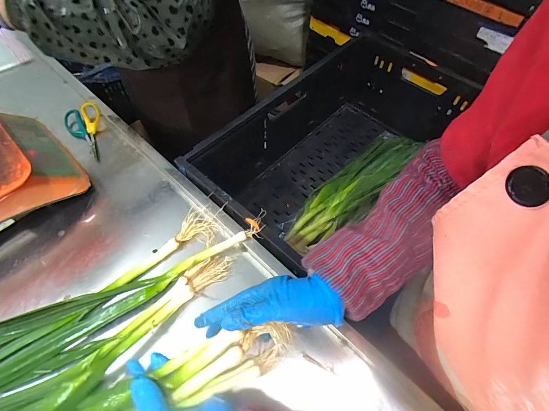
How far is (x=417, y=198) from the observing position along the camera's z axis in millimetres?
353

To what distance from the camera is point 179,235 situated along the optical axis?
491 mm

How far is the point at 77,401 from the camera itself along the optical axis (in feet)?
1.161

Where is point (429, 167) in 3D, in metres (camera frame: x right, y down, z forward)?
(0.182, -0.044, 0.358)

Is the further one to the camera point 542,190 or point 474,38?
point 474,38

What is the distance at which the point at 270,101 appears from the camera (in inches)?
25.17

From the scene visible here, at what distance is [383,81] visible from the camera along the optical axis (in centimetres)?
84.2

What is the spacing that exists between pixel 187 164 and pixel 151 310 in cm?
25.3

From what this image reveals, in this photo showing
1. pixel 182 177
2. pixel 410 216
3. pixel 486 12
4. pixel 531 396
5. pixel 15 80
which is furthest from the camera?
pixel 15 80

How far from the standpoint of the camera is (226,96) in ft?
2.340

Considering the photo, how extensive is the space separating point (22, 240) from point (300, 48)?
3.606ft

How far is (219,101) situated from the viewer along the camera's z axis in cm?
71.7

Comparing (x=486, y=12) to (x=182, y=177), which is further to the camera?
(x=486, y=12)

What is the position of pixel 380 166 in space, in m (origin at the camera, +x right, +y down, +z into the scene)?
(0.254, -0.093, 0.731)

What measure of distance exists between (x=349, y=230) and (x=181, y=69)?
1.443 ft

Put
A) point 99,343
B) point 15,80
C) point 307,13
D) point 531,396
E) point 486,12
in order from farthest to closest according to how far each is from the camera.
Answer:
point 307,13 > point 15,80 > point 486,12 > point 99,343 > point 531,396

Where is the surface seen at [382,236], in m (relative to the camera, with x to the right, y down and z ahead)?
(0.122, 0.035, 0.345)

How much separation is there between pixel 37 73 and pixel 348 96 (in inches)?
31.83

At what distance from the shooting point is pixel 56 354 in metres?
0.404

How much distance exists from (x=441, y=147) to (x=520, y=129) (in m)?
0.149

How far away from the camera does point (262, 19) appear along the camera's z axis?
1126mm

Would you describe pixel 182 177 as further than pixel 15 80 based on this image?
No

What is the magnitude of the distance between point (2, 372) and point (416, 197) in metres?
0.552
